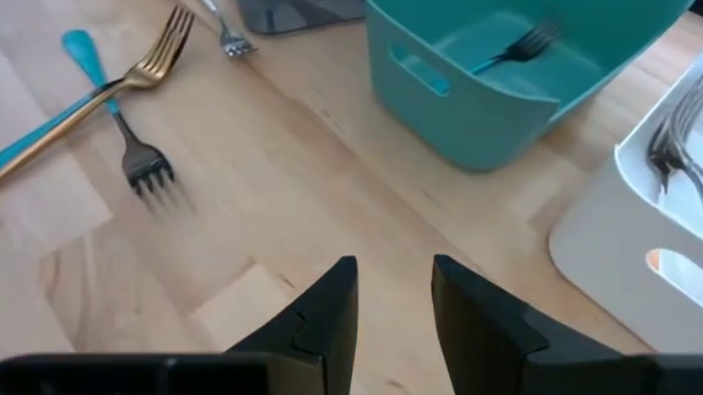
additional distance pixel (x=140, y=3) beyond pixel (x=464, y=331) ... 0.268 m
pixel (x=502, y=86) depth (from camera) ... 0.308 m
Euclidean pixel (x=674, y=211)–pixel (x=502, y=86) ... 0.144 m
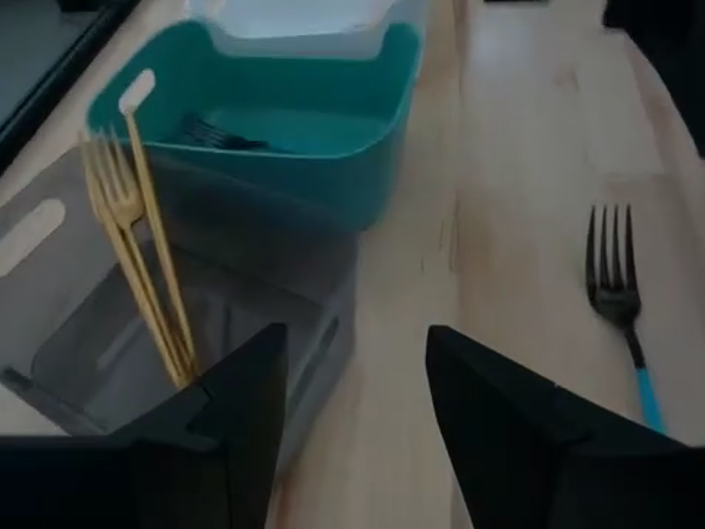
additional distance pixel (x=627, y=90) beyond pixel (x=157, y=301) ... 0.140 m
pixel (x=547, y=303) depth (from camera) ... 0.266 m
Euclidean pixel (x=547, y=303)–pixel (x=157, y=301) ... 0.206 m
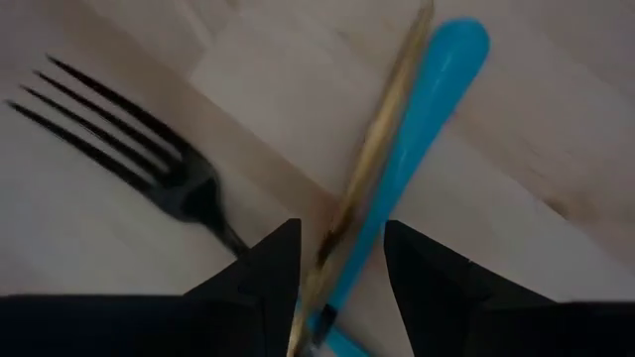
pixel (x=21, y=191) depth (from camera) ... 0.118 m
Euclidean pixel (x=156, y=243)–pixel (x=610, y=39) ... 0.173 m
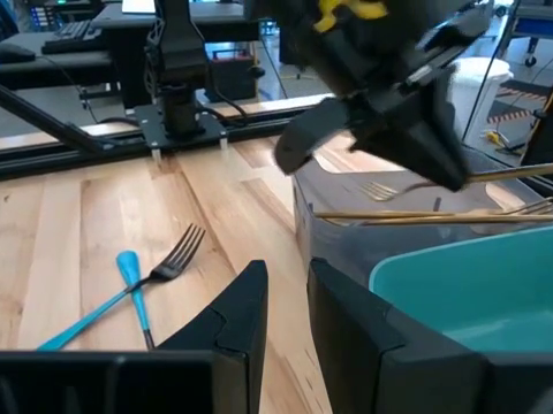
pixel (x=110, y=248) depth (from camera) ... 0.381 m
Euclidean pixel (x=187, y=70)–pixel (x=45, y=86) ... 0.592 m
